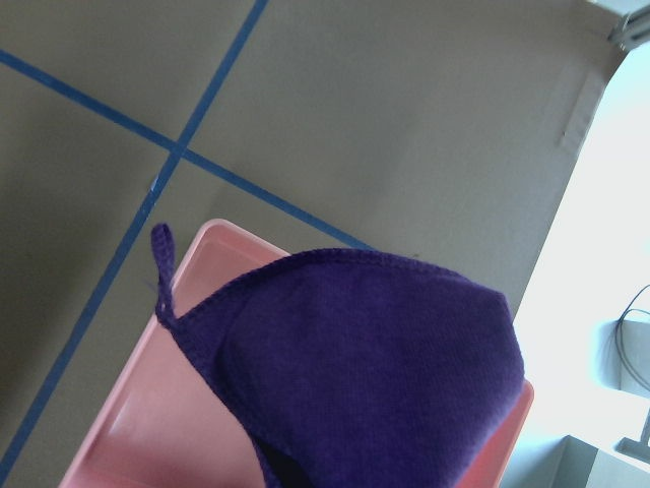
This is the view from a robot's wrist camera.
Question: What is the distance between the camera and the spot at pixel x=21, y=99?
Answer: 39.4 centimetres

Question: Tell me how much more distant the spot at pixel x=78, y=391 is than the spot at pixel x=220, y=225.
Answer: 6.2 centimetres

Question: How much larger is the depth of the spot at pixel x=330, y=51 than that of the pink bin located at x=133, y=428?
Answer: 6.5 centimetres

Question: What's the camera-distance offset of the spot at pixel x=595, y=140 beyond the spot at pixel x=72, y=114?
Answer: 18.0 centimetres

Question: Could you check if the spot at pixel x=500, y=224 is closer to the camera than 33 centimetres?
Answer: Nope

